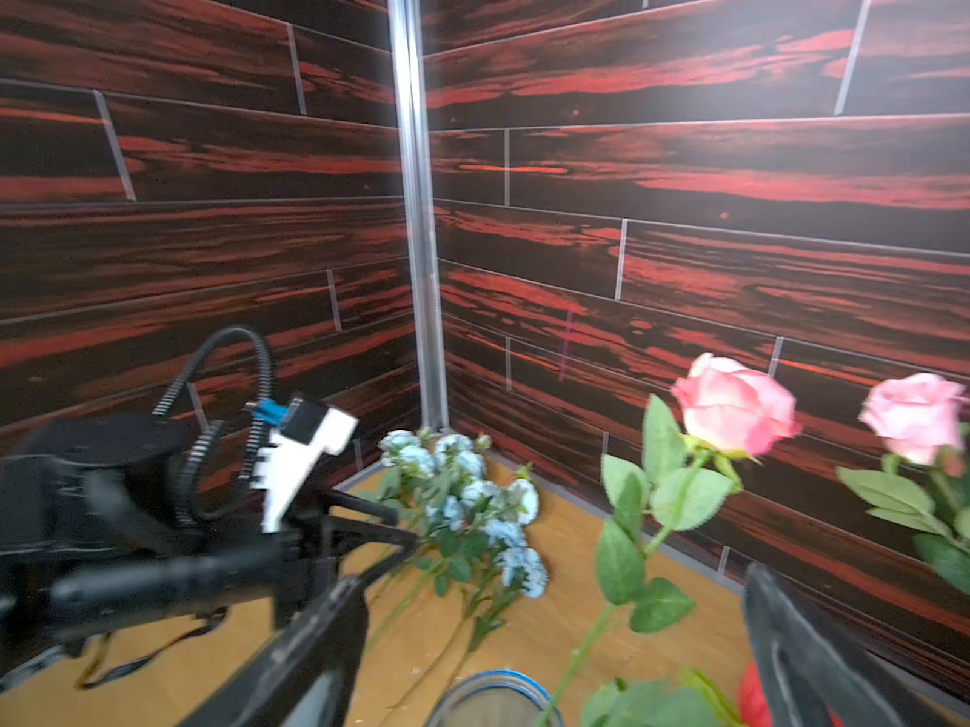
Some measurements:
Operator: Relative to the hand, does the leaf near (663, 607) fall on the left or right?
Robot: I'd say right.
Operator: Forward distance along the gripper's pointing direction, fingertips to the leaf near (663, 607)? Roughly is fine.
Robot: 10 centimetres from the fingertips.
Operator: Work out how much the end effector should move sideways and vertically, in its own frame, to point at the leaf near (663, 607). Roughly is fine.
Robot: Go 7 centimetres to the right and 15 centimetres down.
